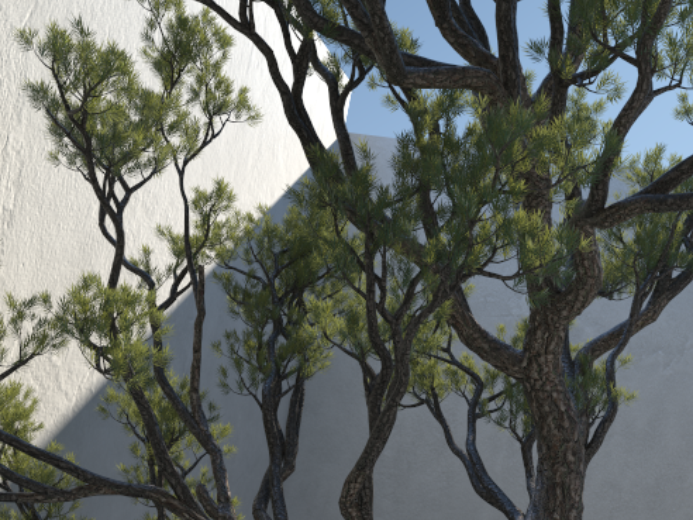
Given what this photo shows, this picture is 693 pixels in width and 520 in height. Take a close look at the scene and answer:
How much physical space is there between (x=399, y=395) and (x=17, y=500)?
85 cm

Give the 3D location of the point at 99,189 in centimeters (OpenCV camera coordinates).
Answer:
(-54, -15, 283)

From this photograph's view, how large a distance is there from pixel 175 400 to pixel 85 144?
72 centimetres

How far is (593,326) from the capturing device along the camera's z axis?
19.4ft

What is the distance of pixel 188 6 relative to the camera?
4.70 m

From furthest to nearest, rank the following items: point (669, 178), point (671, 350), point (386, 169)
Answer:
point (386, 169)
point (671, 350)
point (669, 178)

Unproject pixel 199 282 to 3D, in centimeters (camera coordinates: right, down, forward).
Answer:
(-37, 6, 323)

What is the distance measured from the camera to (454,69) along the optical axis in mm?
2625

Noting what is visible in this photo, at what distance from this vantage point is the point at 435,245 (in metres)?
2.35

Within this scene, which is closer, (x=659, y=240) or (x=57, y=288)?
(x=659, y=240)

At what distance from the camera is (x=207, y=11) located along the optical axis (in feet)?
11.5

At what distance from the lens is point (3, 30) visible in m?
3.65

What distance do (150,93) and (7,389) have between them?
91 cm

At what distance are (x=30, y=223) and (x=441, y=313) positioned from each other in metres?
1.53

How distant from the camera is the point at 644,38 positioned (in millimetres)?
2203

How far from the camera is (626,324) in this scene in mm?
3280

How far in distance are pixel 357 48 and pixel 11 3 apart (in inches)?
56.2

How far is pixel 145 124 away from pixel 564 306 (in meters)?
1.10

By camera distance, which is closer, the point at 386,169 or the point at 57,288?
the point at 57,288

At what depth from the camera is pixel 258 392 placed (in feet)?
19.0

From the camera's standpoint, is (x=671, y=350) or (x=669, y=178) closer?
(x=669, y=178)

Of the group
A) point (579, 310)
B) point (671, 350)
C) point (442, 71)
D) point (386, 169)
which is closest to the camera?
point (442, 71)

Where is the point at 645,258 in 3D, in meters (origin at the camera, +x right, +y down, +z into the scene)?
(0.78, -0.01, 3.22)
